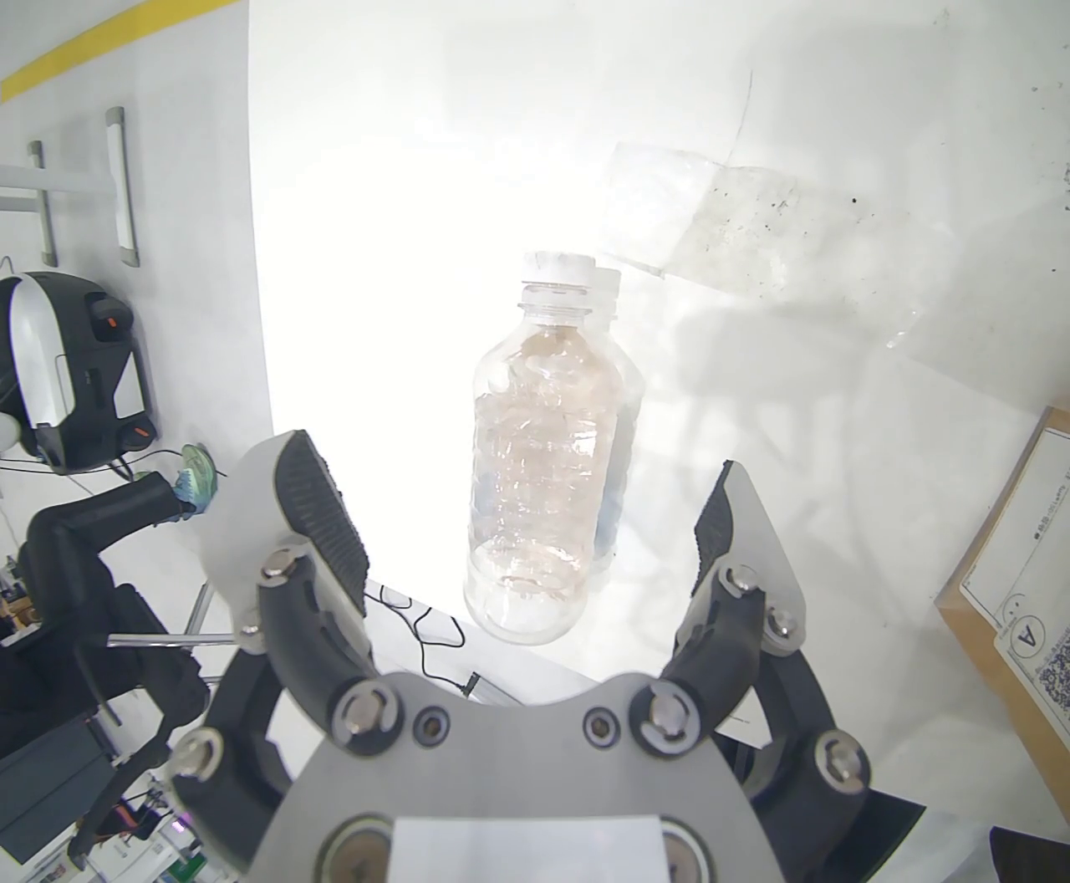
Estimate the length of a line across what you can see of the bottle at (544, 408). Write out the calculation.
Physical span ≈ 17.3 cm
Opposite edges: (516, 642), (564, 253)
Span in pixels = sqrt((564 - 516)^2 + (642 - 253)^2) = 392 px
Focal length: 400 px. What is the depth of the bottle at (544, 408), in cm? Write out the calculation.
Distance = focal length * physical span / span in pixels = 400 * 17.3 / 392 = 17.7 cm
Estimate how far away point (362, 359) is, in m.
0.256
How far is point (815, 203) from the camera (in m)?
0.147
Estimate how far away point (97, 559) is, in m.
1.133
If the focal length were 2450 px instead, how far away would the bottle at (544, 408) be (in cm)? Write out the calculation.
Distance = focal length * physical span / span in pixels = 2450 * 17.3 / 392 = 108.1 cm
